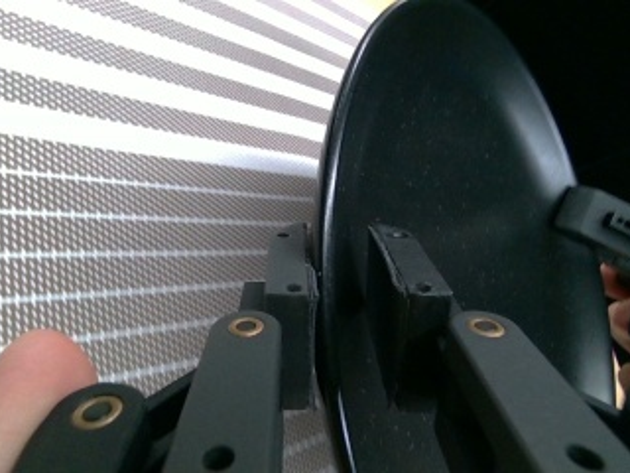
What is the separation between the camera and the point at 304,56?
244mm

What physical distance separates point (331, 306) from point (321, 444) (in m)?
0.109

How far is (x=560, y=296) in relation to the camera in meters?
0.203

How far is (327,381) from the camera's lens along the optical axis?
84 mm

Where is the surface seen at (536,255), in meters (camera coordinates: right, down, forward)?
(0.103, 0.009, 0.202)

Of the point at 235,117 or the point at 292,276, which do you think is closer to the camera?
the point at 292,276

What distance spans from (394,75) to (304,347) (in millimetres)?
120

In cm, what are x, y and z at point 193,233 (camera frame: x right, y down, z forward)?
(-4.6, -0.1, 16.0)

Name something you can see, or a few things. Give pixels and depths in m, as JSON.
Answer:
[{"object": "plate", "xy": [463, 198], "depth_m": 0.179}]

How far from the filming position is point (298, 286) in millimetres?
81

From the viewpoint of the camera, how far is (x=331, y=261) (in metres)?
0.090

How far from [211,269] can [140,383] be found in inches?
1.86

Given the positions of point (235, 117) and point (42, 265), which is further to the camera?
point (235, 117)

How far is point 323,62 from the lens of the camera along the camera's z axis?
256 mm

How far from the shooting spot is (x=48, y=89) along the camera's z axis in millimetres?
138

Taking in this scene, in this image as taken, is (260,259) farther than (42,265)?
Yes

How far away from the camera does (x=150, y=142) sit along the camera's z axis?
0.159 meters

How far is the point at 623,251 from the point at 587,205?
0.089 ft
